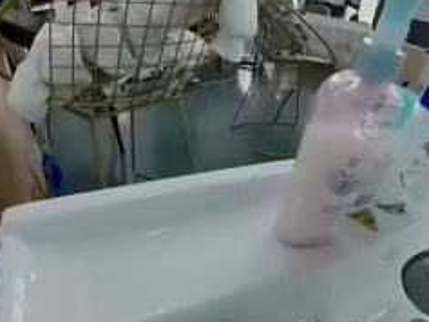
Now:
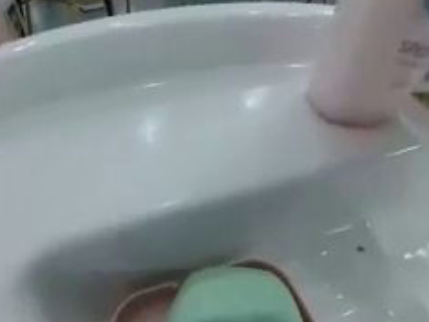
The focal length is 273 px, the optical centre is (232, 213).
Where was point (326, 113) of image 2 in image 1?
[286, 241]
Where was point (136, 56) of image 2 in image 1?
[169, 206]
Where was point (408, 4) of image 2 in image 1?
[323, 187]
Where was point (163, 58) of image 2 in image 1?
[185, 207]
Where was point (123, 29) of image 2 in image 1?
[160, 187]
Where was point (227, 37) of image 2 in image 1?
[223, 191]
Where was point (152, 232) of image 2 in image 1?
[186, 317]
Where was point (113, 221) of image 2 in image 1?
[164, 311]
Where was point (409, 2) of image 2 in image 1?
[324, 186]
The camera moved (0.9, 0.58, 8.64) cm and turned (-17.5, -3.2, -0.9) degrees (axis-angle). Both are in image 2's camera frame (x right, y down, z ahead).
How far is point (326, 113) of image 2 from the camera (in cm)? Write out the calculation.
In image 1: (286, 241)
Lens distortion: too large to triangulate
Depth by eye ≈ 12.6 cm
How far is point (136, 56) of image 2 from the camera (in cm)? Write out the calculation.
In image 1: (169, 206)
Lens distortion: too large to triangulate
Depth by eye ≈ 12.0 cm
